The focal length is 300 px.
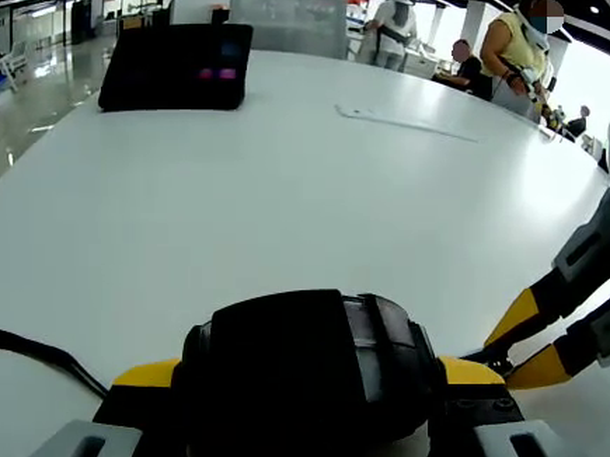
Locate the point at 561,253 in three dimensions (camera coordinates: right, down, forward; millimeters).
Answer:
(160, 16, 133)

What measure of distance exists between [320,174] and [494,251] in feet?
0.63

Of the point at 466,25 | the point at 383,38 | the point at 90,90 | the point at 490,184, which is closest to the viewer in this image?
the point at 490,184

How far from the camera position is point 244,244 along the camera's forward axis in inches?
8.06

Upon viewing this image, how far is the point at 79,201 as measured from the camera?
0.21 metres

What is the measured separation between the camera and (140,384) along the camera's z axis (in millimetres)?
78

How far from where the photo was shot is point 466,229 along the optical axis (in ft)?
0.88

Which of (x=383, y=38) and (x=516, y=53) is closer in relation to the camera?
(x=516, y=53)

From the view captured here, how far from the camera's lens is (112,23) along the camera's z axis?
349.7cm

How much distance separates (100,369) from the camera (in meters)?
0.12

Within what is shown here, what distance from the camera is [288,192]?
0.850 ft

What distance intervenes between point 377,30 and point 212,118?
256.6 centimetres

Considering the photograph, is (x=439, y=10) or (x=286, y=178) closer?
(x=286, y=178)

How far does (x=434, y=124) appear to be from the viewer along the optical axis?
0.51 m

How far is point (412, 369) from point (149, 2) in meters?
6.07

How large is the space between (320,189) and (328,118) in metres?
0.20

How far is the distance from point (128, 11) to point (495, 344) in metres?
6.21

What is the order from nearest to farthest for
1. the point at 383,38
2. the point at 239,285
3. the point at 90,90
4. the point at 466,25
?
the point at 239,285, the point at 383,38, the point at 90,90, the point at 466,25

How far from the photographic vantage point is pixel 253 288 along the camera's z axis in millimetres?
178

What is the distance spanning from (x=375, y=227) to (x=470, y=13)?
649.9cm

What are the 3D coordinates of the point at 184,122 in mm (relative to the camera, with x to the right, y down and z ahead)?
(-157, -136, 345)

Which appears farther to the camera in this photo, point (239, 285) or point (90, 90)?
point (90, 90)

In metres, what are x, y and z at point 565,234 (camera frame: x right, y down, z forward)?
(0.376, 0.010, 0.305)
